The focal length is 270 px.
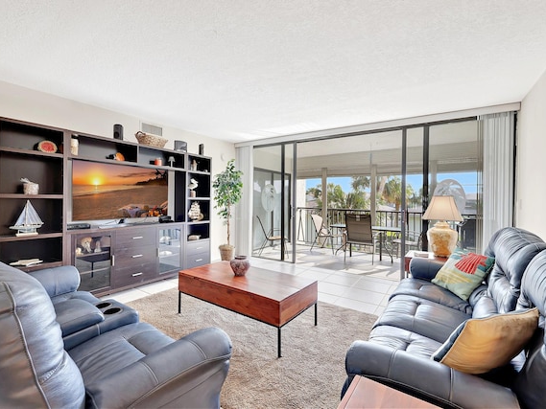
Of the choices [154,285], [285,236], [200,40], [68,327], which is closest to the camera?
[68,327]

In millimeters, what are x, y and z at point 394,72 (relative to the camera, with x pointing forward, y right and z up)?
(2524, 1131, 1227)

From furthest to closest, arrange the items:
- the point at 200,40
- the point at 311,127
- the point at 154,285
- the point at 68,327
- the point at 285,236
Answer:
the point at 285,236, the point at 311,127, the point at 154,285, the point at 200,40, the point at 68,327

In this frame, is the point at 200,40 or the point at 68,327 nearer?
the point at 68,327

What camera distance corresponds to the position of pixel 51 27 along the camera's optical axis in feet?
6.33

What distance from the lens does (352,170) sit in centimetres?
685

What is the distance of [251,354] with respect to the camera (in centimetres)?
208

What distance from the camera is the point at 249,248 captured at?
550 centimetres

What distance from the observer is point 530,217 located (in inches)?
112

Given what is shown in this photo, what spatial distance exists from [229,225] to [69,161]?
2898mm

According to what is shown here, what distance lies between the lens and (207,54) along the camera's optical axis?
7.43ft

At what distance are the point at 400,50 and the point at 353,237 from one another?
3553 millimetres

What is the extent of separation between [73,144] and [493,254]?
432 cm

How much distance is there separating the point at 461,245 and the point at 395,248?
6.64 ft

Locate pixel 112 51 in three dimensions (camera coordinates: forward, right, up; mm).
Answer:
(2224, -1307, 1251)

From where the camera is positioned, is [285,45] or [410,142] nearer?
[285,45]

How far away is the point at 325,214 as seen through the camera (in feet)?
23.1

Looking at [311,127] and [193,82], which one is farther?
[311,127]

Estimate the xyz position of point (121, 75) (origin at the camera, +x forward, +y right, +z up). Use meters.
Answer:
(2.65, -1.47, 1.26)

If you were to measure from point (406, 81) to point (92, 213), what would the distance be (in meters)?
3.84

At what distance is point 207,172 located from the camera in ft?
15.1

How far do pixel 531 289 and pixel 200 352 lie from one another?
152 centimetres

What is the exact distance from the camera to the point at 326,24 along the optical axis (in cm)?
186
